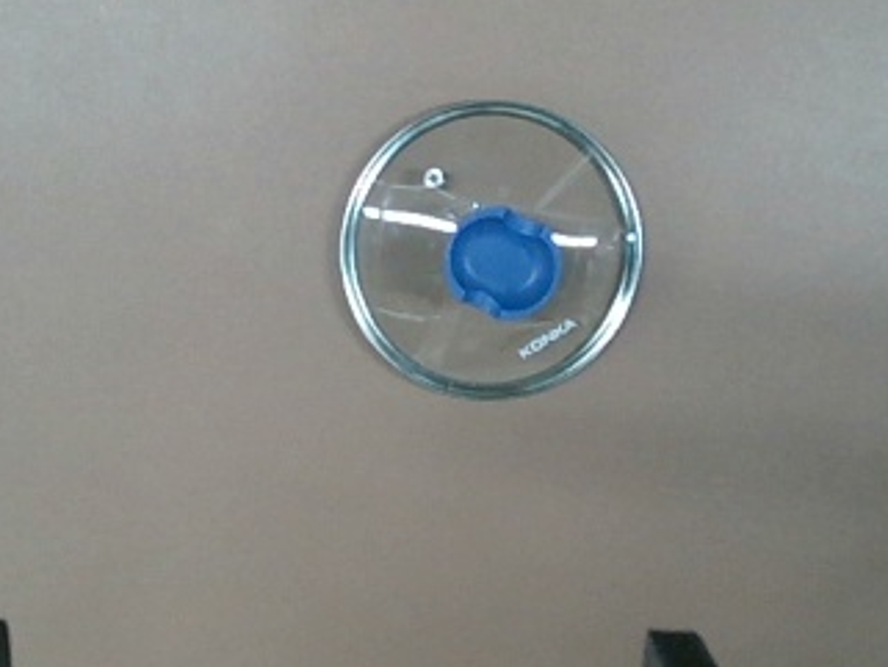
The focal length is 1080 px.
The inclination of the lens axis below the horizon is 78°.
